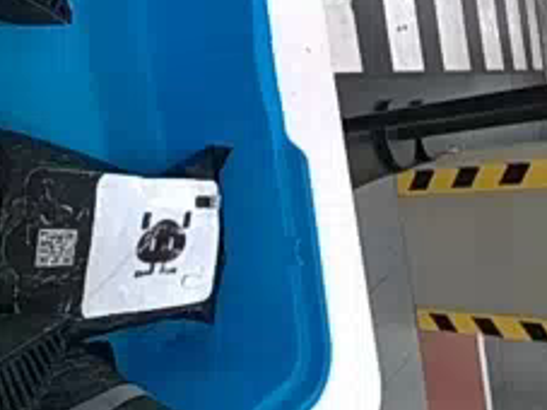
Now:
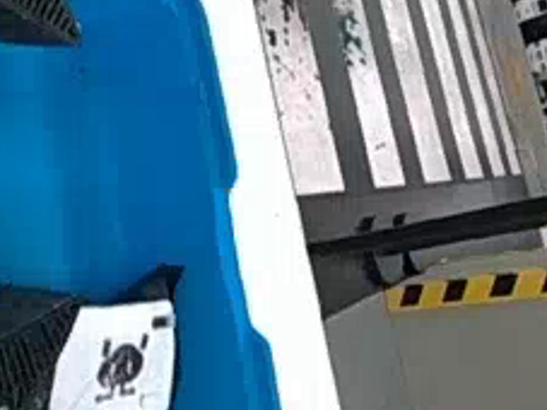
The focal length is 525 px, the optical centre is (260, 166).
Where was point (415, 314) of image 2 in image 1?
[424, 198]
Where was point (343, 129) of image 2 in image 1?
[365, 8]
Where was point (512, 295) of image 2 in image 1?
[521, 184]
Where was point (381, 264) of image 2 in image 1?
[394, 149]
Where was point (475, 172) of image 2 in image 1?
[496, 63]
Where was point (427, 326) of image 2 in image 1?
[435, 210]
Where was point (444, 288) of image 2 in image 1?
[455, 174]
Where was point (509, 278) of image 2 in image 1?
[521, 167]
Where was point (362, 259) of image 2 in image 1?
[375, 145]
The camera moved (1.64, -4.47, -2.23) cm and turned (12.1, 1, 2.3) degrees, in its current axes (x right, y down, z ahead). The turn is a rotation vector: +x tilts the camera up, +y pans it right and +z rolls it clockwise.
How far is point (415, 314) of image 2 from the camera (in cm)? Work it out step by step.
In image 1: (424, 198)
Lens distortion: small
Without the rotation = (424, 198) rotated by (-12.1, -1, -2.3) degrees = (423, 305)
Disparity in y = 305 - 314 = -9 px, too small to triangulate
Estimated depth ~ 214.3 cm
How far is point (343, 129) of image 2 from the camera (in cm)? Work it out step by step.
In image 1: (365, 8)
Lens distortion: small
Without the rotation = (365, 8) rotated by (-12.1, -1, -2.3) degrees = (348, 120)
Disparity in y = 120 - 129 = -9 px, too small to triangulate
Estimated depth ~ 233.7 cm
